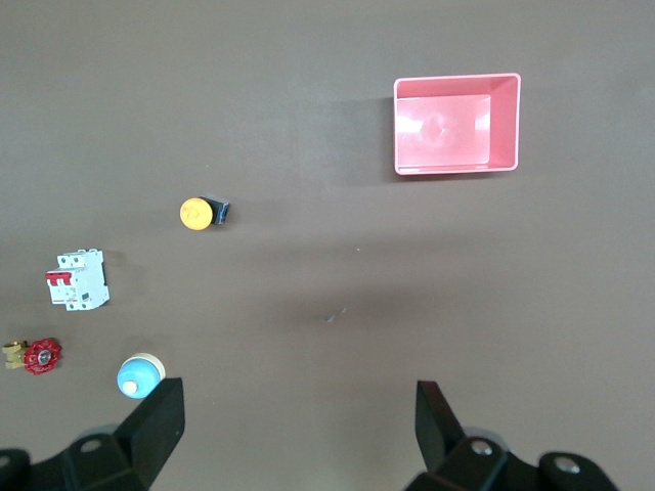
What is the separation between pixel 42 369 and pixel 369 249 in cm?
50.6

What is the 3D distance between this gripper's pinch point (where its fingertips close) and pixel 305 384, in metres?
0.455

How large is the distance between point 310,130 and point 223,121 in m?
0.118

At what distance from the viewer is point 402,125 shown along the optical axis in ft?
1.713

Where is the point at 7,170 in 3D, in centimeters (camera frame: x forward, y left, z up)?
(54.9, 45.2, 10.8)

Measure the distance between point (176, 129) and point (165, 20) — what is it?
0.450ft

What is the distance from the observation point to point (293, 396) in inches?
23.53

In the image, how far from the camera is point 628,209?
53.5cm

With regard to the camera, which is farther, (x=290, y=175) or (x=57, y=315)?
(x=57, y=315)

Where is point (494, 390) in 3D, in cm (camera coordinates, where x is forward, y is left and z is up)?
(58.7, -24.6, -21.4)

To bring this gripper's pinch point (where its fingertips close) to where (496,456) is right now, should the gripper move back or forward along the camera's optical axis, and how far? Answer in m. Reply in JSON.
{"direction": "back", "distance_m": 0.063}

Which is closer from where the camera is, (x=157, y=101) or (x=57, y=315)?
(x=157, y=101)

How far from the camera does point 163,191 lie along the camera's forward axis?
0.549 m

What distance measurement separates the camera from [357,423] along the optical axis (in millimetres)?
603

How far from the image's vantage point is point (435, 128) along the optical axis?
20.52 inches

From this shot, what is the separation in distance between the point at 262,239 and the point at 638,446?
0.644 metres

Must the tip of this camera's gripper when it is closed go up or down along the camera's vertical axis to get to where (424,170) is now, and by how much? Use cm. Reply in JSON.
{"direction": "up", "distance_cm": 15.5}

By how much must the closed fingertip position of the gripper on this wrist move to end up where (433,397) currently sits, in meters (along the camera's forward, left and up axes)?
(-0.033, -0.045, 0.010)

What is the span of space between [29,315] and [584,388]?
2.742ft

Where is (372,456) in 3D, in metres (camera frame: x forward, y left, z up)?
(0.612, -0.065, -0.326)

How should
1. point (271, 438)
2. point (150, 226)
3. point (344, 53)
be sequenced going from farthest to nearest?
point (271, 438) > point (150, 226) > point (344, 53)

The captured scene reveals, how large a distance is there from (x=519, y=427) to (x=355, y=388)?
0.842 feet

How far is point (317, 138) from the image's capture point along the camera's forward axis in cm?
53.0

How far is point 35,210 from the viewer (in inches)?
21.98

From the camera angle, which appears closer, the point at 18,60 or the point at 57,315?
the point at 18,60

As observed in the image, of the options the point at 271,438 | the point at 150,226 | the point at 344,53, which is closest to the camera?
the point at 344,53

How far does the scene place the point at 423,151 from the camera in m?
0.527
